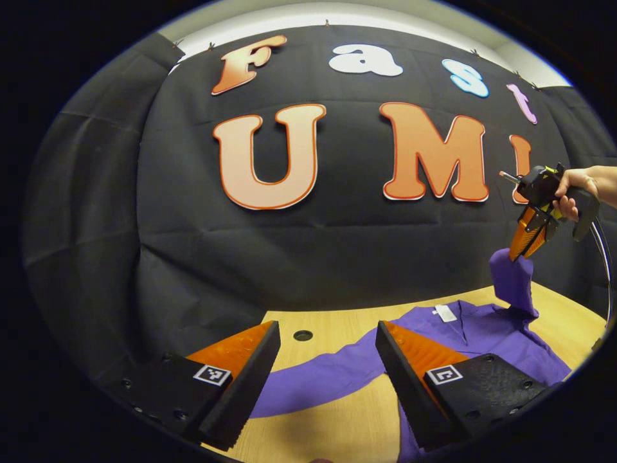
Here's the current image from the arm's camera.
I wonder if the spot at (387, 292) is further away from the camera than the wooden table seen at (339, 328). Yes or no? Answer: Yes
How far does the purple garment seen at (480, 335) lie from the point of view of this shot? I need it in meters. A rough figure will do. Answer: 0.33 meters
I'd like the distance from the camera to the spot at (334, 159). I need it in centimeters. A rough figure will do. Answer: 52 centimeters
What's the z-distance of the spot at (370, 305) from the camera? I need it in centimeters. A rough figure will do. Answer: 64 centimeters
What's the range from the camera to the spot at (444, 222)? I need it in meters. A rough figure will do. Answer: 0.54 meters
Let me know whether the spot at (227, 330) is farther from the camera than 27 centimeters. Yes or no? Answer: Yes
